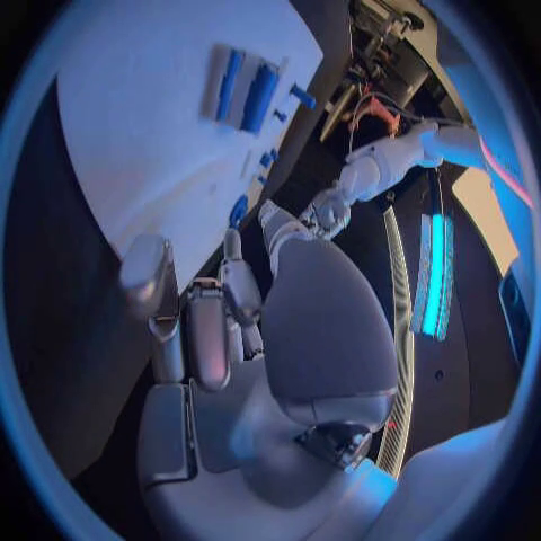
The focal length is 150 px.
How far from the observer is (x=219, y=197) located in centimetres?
22.5

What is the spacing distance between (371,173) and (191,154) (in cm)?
37.2

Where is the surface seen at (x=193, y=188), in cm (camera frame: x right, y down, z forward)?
(-8.3, -7.4, 15.2)

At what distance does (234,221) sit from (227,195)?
88mm

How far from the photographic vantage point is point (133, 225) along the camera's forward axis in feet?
0.325

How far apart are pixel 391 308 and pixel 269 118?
6.970ft

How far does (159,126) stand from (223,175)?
0.414ft

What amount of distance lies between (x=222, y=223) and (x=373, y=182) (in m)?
0.361

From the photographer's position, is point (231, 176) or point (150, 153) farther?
point (231, 176)

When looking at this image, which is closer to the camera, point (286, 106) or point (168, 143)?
point (168, 143)

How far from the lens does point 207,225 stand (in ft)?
0.817

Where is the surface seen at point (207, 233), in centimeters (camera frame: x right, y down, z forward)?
(-11.0, -5.5, 27.1)

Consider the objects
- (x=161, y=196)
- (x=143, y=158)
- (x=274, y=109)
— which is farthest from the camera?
(x=274, y=109)

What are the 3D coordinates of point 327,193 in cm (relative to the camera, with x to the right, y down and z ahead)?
(16.0, -16.1, 35.8)

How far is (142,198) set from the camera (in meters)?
0.095

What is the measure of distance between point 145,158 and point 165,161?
20mm

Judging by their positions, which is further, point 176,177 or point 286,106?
point 286,106

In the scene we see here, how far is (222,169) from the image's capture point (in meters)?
0.183

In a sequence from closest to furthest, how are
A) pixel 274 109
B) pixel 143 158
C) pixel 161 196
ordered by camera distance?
pixel 143 158
pixel 161 196
pixel 274 109

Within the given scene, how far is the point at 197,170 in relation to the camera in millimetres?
141

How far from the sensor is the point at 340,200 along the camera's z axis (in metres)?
0.338

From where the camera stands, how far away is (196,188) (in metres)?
0.157

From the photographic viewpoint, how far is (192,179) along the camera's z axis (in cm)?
14.1
